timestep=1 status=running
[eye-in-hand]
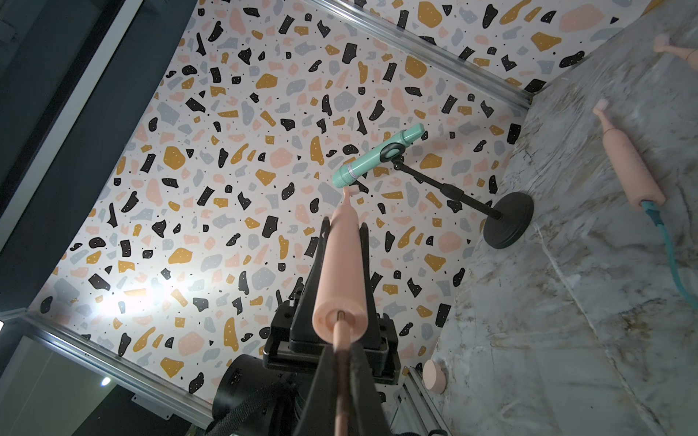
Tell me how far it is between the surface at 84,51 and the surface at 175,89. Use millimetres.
1322 mm.
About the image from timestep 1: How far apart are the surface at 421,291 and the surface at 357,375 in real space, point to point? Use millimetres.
613 mm.
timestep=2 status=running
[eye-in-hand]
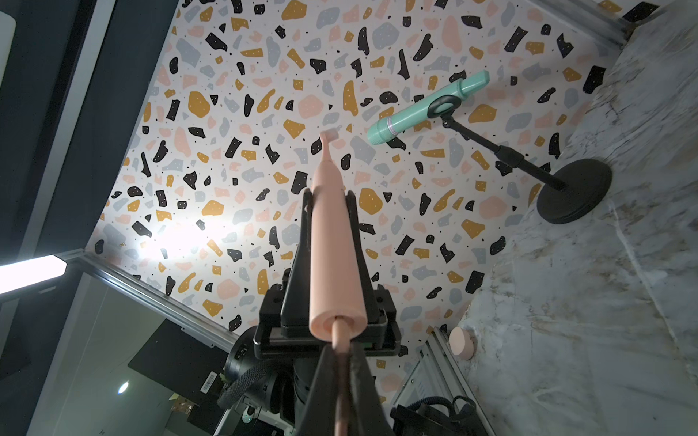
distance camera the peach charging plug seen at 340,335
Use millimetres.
98 mm.
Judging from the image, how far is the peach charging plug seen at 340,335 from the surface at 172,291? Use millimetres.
754 mm.
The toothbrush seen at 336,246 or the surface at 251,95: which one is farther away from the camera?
The surface at 251,95.
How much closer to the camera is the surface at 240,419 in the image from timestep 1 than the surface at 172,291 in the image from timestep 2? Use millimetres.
454 mm.
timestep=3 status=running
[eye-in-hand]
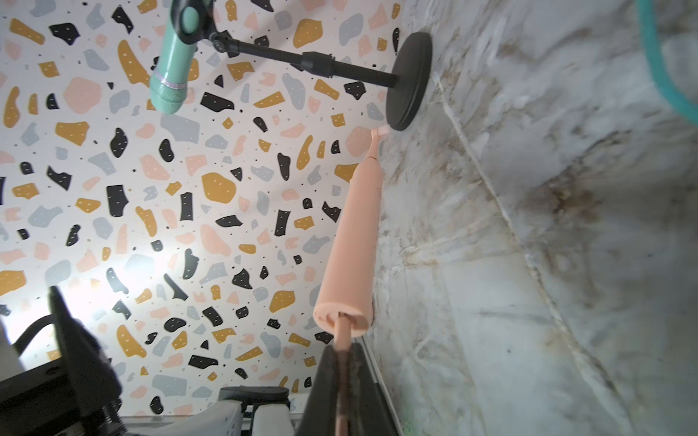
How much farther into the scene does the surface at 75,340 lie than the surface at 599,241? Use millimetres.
42 mm.
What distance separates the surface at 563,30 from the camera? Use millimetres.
139 mm.
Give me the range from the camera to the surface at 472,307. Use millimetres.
184 mm.
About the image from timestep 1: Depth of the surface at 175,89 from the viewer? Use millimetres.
674 mm.
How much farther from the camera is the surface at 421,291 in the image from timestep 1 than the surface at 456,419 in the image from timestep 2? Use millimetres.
229 mm.
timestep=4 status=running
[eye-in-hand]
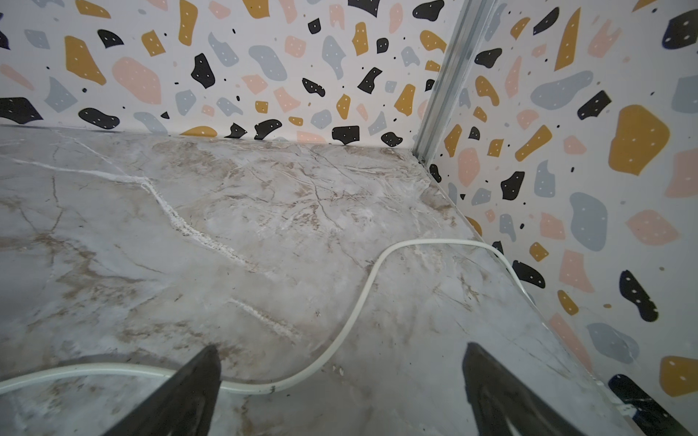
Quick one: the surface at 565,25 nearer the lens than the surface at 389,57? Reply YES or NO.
YES.
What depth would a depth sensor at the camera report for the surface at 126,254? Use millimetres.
217 mm.
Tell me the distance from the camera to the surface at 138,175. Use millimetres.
295 mm.
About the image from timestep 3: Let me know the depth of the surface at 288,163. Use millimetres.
489 mm.
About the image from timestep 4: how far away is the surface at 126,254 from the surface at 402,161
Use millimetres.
397 mm.
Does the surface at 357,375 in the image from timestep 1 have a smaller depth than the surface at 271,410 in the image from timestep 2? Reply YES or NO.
YES.
